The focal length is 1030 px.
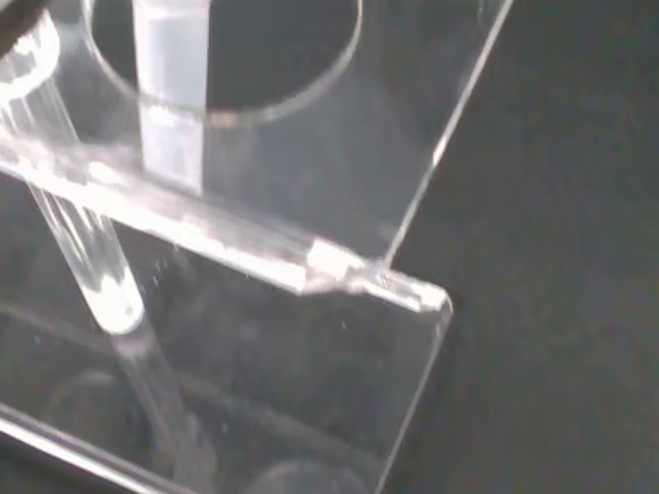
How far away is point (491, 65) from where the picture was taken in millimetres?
380

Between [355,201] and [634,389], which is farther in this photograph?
[355,201]

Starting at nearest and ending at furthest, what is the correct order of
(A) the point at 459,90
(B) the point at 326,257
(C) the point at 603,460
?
(C) the point at 603,460
(B) the point at 326,257
(A) the point at 459,90

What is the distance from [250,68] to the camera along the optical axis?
37.8 centimetres

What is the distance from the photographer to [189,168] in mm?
359

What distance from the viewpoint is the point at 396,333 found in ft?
1.086

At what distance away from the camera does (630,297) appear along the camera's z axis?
338mm

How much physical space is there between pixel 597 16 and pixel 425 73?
0.225ft

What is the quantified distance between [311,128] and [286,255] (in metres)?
0.052

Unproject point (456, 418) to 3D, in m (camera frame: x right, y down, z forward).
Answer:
(0.039, 0.053, 0.320)

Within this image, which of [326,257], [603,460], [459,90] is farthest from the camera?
[459,90]

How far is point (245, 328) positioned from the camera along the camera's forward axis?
1.087ft

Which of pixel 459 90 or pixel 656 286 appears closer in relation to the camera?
pixel 656 286

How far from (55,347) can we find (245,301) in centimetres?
6.2

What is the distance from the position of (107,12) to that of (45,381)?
14.6 cm

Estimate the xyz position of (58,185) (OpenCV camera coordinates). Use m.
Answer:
(-0.093, -0.021, 0.354)

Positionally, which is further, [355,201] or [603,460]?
[355,201]

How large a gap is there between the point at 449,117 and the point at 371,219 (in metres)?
0.050

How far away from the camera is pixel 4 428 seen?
12.53 inches

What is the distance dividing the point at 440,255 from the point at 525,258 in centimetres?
2.8

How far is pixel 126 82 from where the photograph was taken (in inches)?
14.76

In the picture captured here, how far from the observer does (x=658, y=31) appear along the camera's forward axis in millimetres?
387

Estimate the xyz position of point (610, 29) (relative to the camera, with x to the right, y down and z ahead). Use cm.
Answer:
(10.3, -8.0, 38.7)
